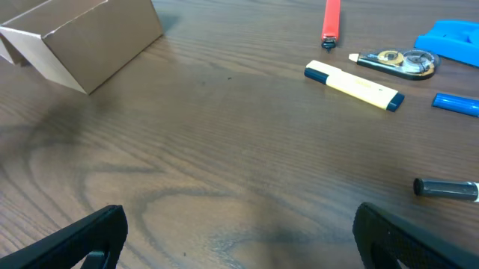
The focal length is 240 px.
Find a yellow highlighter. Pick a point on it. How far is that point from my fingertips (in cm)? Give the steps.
Where the fingertips would meet: at (236, 222), depth ~ 9.5 cm
Yellow highlighter: at (379, 96), depth ~ 26.4 cm
Forward = object depth - fingertip depth = 26.4 - 9.5 = 16.9 cm
Right of the fingertips ~ 15.6 cm
Down from the fingertips ~ -7.6 cm
Total distance = sqrt(forward**2 + right**2 + down**2) = sqrt(16.9**2 + 15.6**2 + (-7.6)**2) = 24.2 cm
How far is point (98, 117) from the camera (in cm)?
34.4
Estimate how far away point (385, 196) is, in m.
0.21
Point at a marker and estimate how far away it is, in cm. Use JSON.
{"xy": [429, 187], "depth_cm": 19.5}
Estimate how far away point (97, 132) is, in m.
0.32
